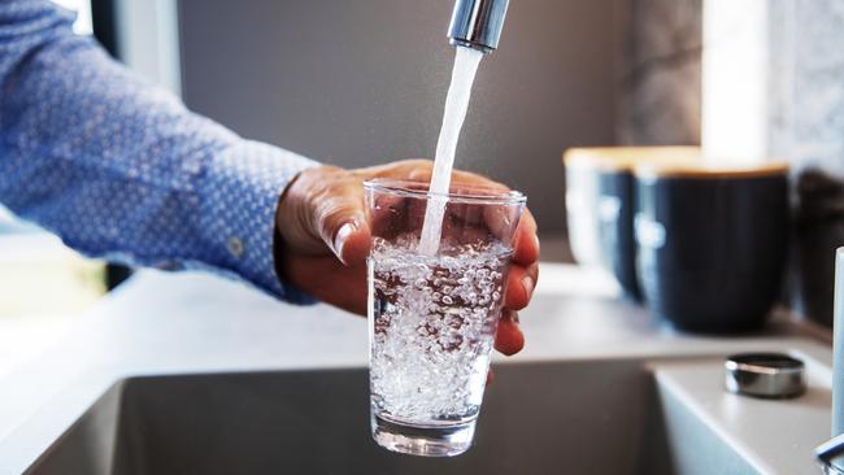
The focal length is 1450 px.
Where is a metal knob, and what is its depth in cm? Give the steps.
Position in the image: (765, 375)
Edges: (726, 371), (805, 379)
Size in the image = √((805 − 726)² + (379 − 371)²) = 79 px
True size ≈ 5.1 cm
Depth = focal length × true size ÷ size in the image = 1450 × 5.1 ÷ 79 = 93.6 cm
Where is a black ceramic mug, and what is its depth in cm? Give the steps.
Position in the image: (712, 243)
Edges: (708, 166), (716, 332)
Size in the image = √((716 − 708)² + (332 − 166)²) = 166 px
True size ≈ 12.4 cm
Depth = focal length × true size ÷ size in the image = 1450 × 12.4 ÷ 166 = 108.3 cm
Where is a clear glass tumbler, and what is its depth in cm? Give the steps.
Position in the image: (434, 312)
Edges: (418, 454), (452, 184)
Size in the image = √((452 − 418)² + (454 − 184)²) = 272 px
True size ≈ 14.0 cm
Depth = focal length × true size ÷ size in the image = 1450 × 14.0 ÷ 272 = 74.6 cm
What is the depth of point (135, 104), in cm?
108.2
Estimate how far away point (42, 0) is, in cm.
111.5
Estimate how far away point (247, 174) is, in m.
0.994
